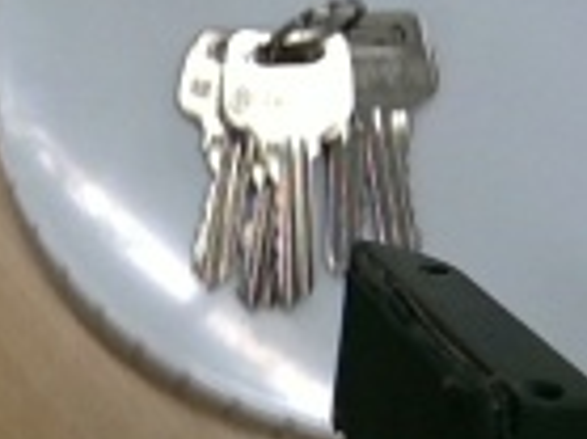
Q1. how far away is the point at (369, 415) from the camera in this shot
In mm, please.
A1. 97 mm

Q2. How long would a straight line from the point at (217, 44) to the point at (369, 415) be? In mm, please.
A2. 111 mm

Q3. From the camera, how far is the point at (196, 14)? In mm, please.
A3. 192 mm

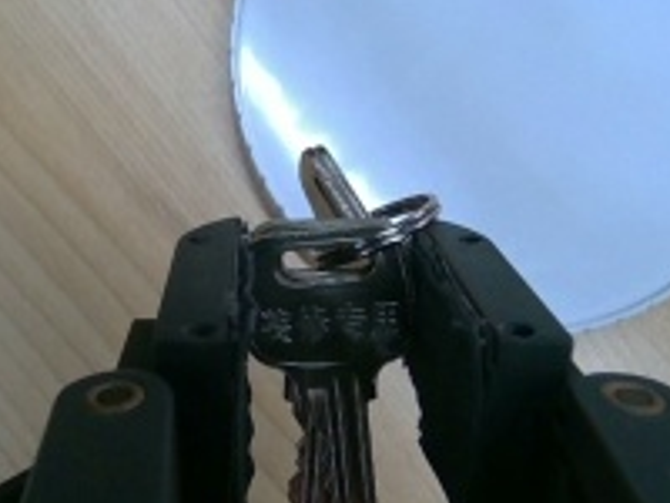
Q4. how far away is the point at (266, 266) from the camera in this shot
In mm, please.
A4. 98 mm

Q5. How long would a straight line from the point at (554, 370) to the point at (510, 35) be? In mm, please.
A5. 171 mm

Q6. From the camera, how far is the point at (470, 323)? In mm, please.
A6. 80 mm

